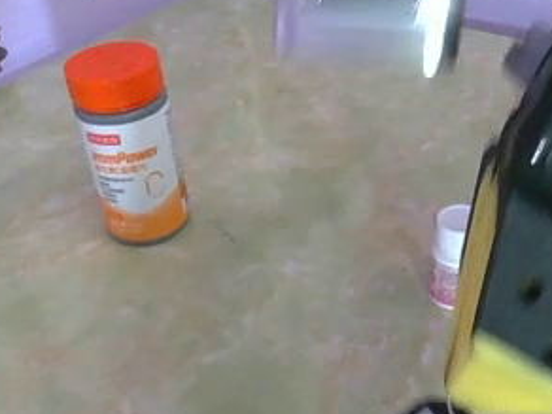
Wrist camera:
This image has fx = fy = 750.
**Estimate how far from the lens the surface at (21,207) is. Say it as you would aloud.**
fifty centimetres

**is the camera less than 120 centimetres away from the surface at (178,69)**
yes

**Under 90 centimetres from the camera, the surface at (61,123)?**
yes

**distance camera the surface at (53,225)
Say it as you would aloud.**
forty-eight centimetres

**The surface at (46,103) is further than the surface at (10,184) by how much? Say it as you would aloud.**
ten centimetres

